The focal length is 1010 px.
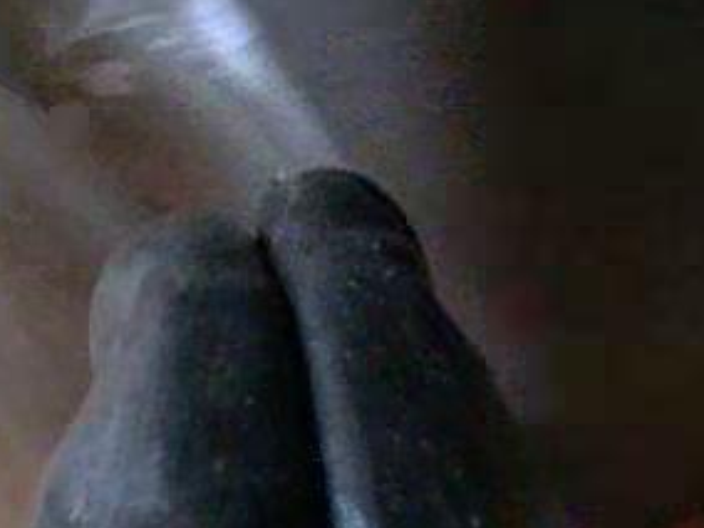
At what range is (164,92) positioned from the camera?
375mm

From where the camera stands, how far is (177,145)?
36.4 centimetres

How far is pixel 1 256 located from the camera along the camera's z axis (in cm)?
21.2

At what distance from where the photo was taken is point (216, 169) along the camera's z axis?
356 mm

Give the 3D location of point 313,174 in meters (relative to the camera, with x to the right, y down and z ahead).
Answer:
(-0.003, -0.008, 0.088)

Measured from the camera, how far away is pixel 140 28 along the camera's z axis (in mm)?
390

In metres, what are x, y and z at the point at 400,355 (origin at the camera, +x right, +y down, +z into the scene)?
(0.003, 0.006, 0.064)

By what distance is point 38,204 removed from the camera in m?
0.236

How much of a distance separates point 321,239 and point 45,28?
360mm

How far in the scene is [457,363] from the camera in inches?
2.62

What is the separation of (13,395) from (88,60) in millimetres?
226

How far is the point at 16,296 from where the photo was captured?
207mm

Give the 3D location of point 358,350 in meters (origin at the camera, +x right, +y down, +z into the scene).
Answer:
(0.000, 0.006, 0.064)

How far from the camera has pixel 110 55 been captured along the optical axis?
38.9 cm
